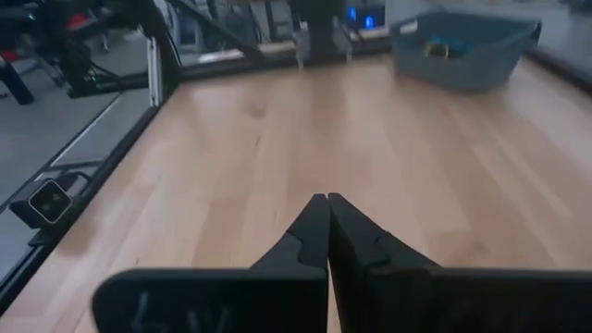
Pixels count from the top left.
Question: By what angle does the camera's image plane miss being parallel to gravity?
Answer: ~39°

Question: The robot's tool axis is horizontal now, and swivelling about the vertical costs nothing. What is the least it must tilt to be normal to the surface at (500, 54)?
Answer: ~7°

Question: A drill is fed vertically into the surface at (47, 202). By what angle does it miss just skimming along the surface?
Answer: ~14°

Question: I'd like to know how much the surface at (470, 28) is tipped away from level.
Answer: ~82°

